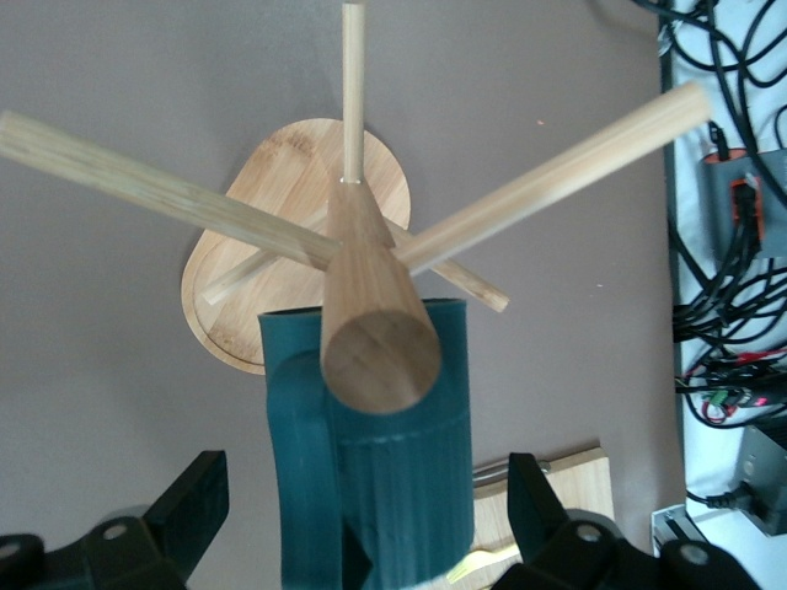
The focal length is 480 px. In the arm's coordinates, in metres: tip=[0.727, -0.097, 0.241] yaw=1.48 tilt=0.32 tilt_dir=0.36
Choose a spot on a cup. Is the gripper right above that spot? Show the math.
Cup: at (365, 492)
Spot straight below the gripper: (367, 480)
Error right in the image ≈ -0.002 m
Error up in the image ≈ 0.017 m (measured in the arm's xy plane; from this camera angle, the point appears below the landing spot)
Image right, in the arm's axes = (cos(yaw), sin(yaw)) = (cos(1.48), sin(1.48)) = (0.091, 0.996)
Image up, in the arm's axes = (-sin(yaw), cos(yaw)) = (-0.996, 0.091)
Move = error right * image right + error up * image up = -0.002 * (0.091, 0.996) + 0.017 * (-0.996, 0.091) = (-0.017, 0.000) m
New position = tip + move = (0.727, -0.097) + (-0.017, 0.000) = (0.710, -0.097) m
Length of the move = sqrt((-0.017)^2 + 0.000^2) = 0.017 m
Lined up (within 0.02 m)? 0.017 < 0.02, so yes
